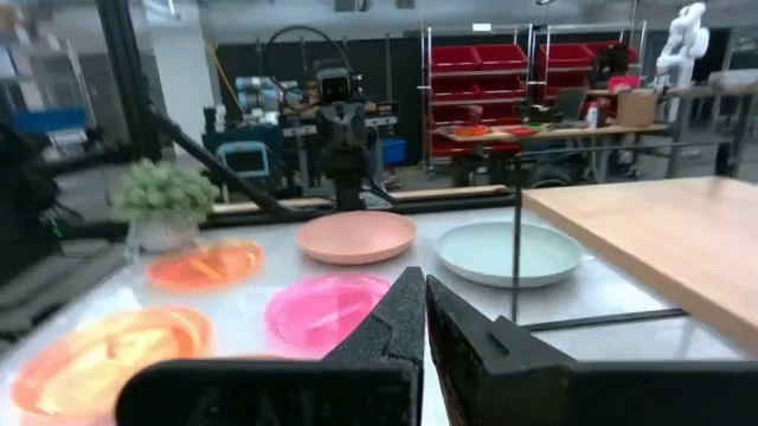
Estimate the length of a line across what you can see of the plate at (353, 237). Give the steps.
Real size ≈ 19.0 cm
Edge pixels: (297, 237), (415, 237)
Size in the image = 415 − 297 = 118 px
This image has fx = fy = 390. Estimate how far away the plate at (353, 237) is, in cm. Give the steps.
Distance from the camera = focal length × real size / size in the image = 390 × 19.0 / 118 = 62.8 cm
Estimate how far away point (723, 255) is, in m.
0.209
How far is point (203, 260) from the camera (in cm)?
59.2
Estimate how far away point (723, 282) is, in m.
0.183
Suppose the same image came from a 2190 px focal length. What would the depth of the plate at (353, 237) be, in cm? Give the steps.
Distance from the camera = focal length × real size / size in the image = 2190 × 19.0 / 118 = 352.6 cm
